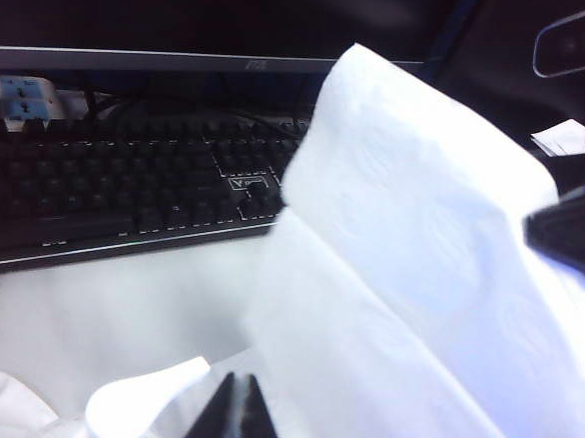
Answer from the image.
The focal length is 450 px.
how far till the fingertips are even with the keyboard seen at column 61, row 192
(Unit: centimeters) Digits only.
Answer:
25.2
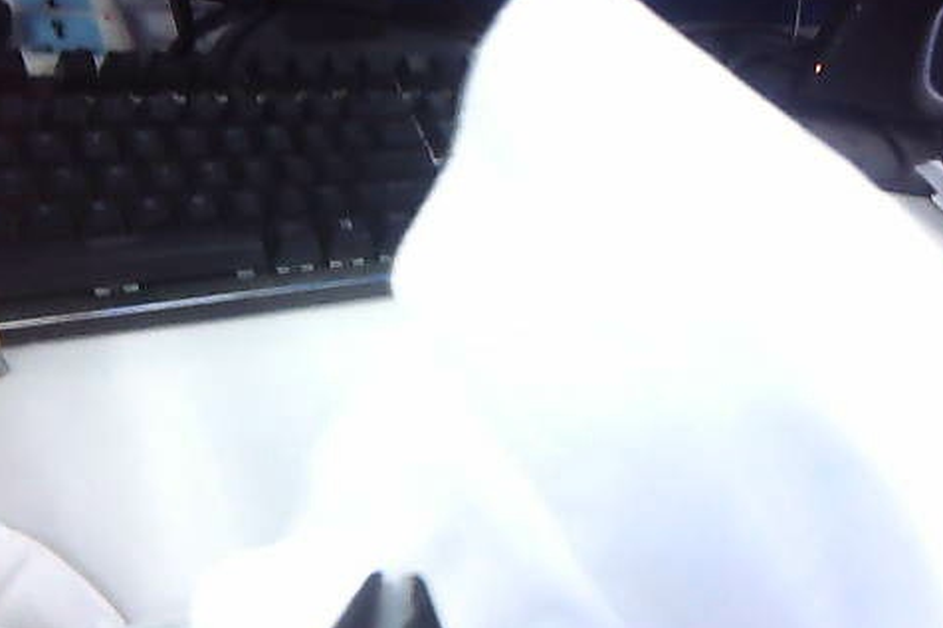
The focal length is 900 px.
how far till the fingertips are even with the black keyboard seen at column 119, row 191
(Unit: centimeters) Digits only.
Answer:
26.1
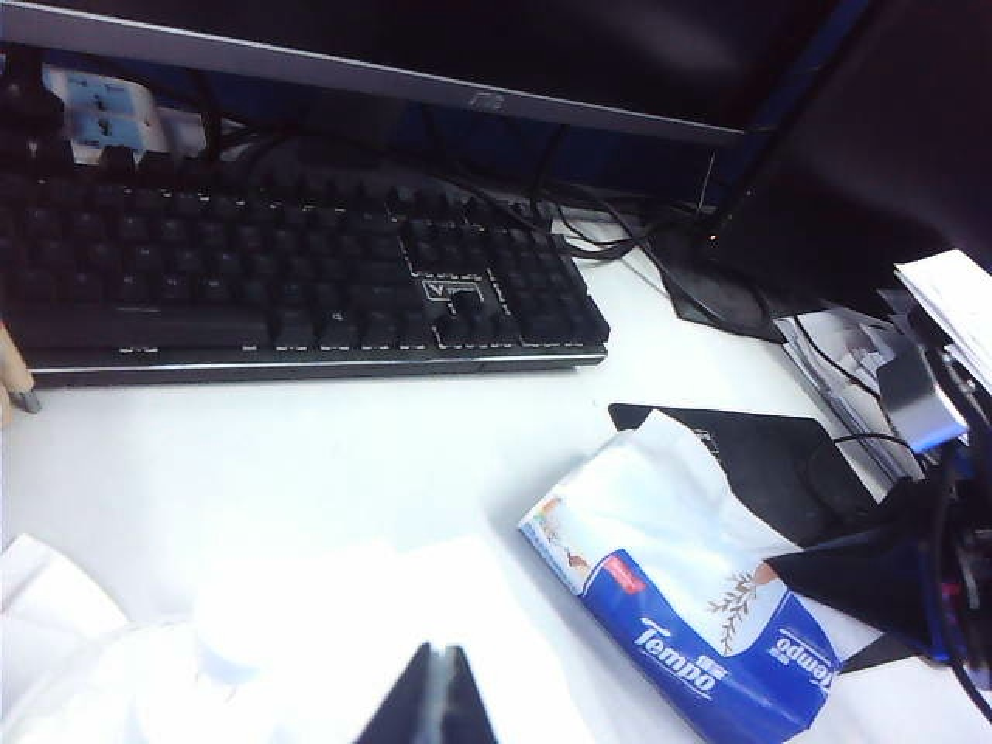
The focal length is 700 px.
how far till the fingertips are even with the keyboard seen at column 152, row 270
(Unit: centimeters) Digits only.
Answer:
25.9
